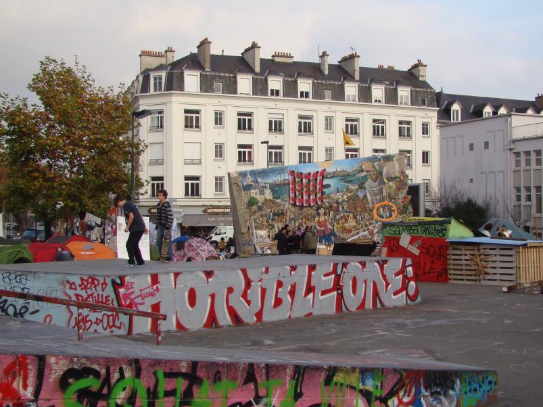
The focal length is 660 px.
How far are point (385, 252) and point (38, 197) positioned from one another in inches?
781

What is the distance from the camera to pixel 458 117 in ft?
252

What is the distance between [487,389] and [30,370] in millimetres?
5125

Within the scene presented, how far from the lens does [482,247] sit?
19.9m

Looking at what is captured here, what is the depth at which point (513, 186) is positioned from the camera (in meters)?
62.9

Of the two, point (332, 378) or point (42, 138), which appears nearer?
point (332, 378)

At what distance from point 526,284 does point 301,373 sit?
50.8 ft

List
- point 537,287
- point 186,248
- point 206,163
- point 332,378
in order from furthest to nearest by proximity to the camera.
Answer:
point 206,163 → point 186,248 → point 537,287 → point 332,378

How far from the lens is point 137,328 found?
1121 cm

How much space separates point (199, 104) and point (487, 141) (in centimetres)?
2930

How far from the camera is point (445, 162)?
7143 cm

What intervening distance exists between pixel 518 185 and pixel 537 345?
183 feet

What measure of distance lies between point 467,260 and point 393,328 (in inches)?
351

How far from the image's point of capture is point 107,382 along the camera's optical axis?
4171 millimetres

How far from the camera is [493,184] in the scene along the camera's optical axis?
65.2 metres

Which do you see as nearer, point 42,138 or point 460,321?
point 460,321

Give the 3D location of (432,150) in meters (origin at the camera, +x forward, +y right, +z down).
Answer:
(65.50, 16.21, -5.35)

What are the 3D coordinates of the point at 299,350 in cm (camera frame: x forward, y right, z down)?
(1012, 44, 227)

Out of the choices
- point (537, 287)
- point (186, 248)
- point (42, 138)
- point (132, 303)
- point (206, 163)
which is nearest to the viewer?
point (132, 303)

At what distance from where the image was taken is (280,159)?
60120mm

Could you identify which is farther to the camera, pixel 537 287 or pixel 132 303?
pixel 537 287

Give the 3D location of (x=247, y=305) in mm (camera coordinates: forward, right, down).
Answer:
(12643, -452, 1958)

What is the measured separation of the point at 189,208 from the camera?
57412mm
